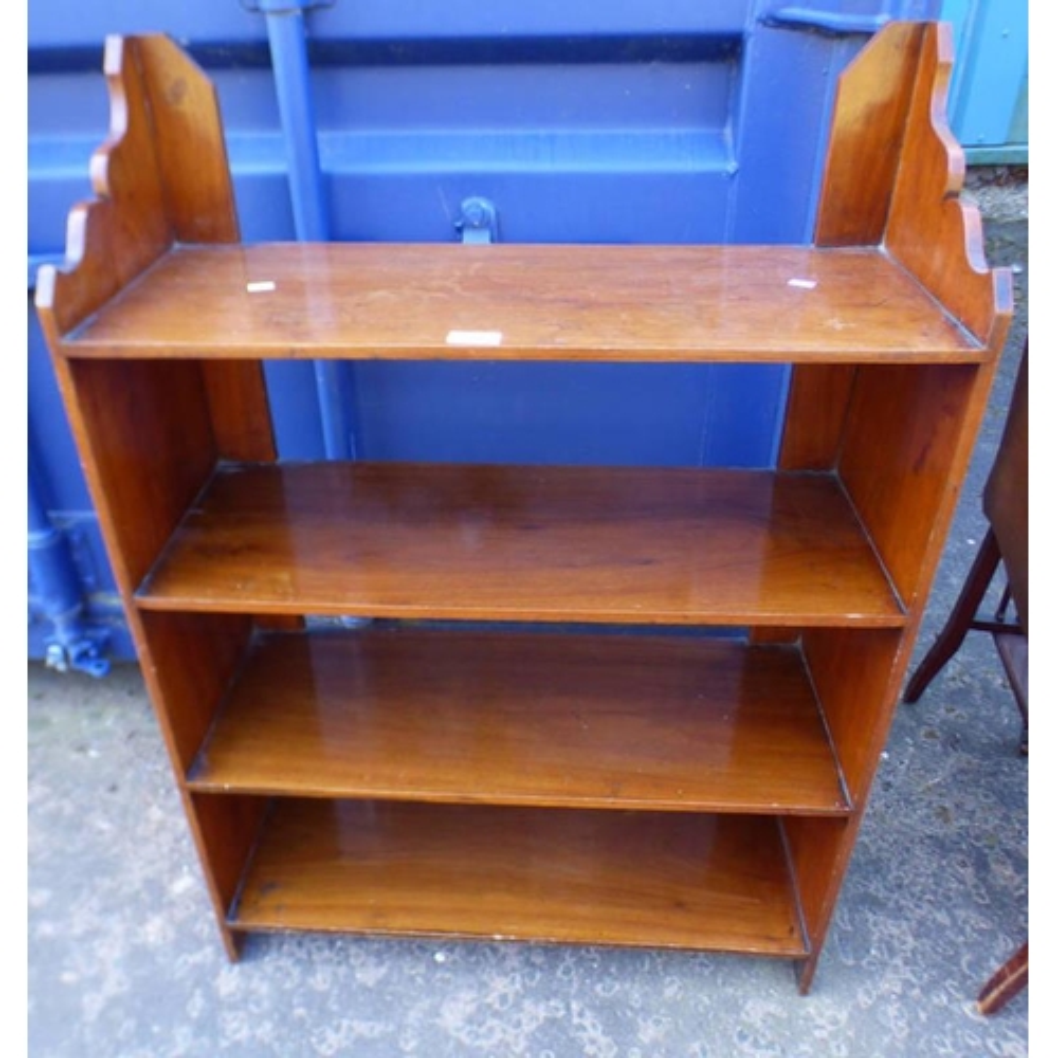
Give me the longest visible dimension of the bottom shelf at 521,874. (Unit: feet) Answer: Roughly 2.2ft.
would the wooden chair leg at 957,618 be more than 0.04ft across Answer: Yes.
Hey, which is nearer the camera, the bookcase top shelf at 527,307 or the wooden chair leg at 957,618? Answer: The bookcase top shelf.
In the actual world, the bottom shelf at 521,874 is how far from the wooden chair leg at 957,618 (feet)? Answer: Roughly 2.3ft.
